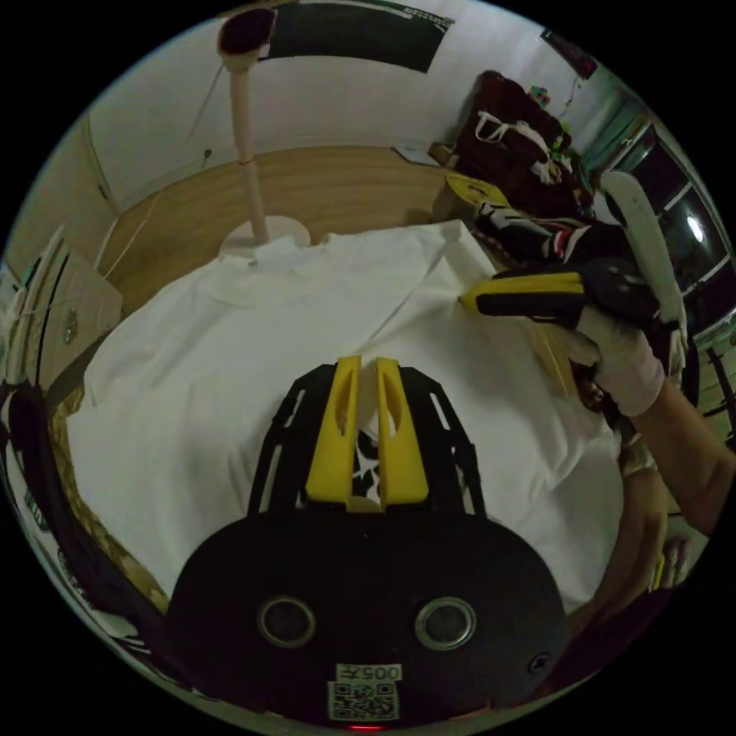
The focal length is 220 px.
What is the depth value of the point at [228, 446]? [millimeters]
Around 131 millimeters
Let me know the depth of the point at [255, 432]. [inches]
Around 5 inches
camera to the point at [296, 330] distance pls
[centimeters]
Around 16 centimeters
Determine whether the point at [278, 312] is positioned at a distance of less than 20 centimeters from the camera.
Yes
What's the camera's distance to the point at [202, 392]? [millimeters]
Around 136 millimeters
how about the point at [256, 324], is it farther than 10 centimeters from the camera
Yes
